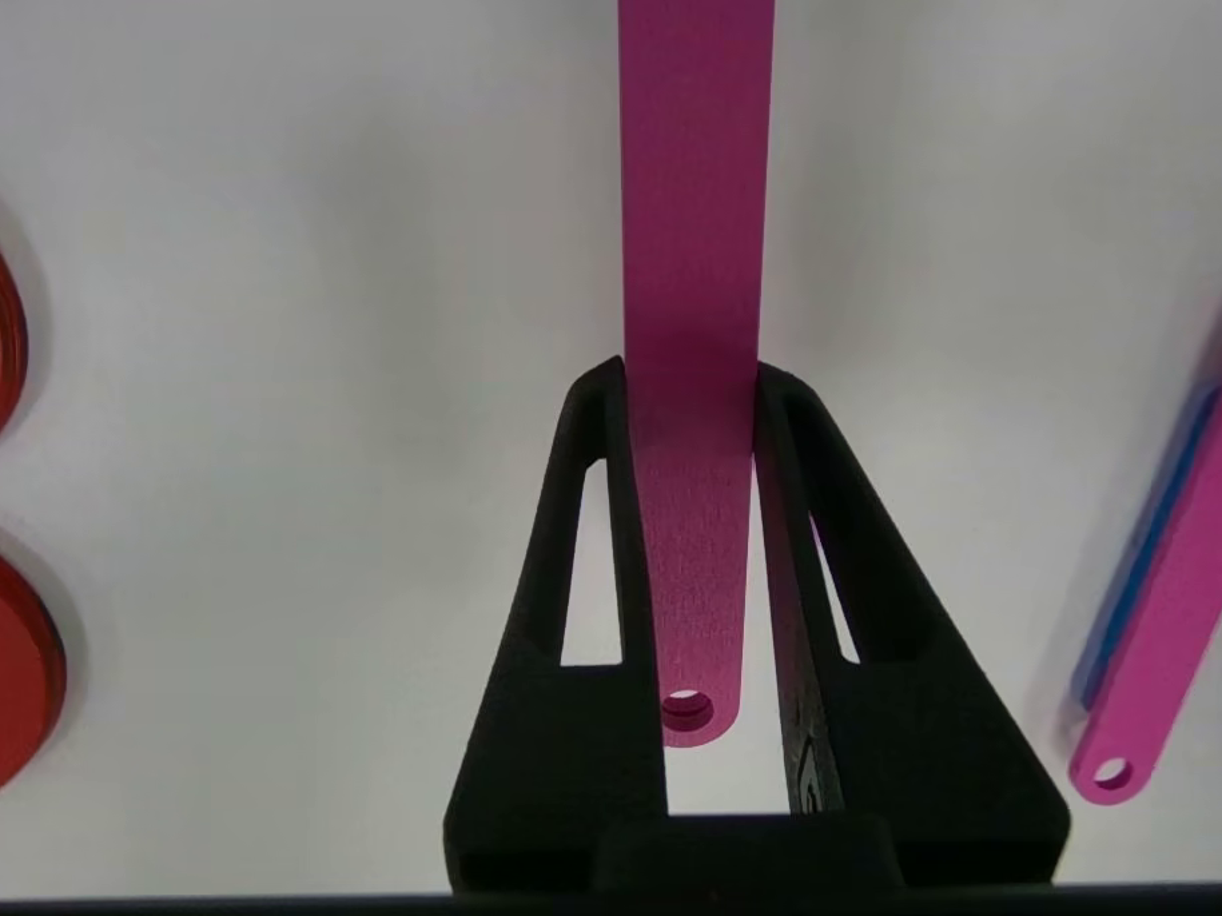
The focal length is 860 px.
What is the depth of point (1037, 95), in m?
0.169
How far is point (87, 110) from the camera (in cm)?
15.7
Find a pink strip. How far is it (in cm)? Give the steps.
Position in the image: (695, 179)
Edges: (627, 350), (756, 350)
Size in the image = 756 - 627 = 129 px
Real size ~ 1.8 cm
Depth = focal length * real size / size in the image = 860 * 1.8 / 129 = 12.0 cm
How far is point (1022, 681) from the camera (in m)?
0.210
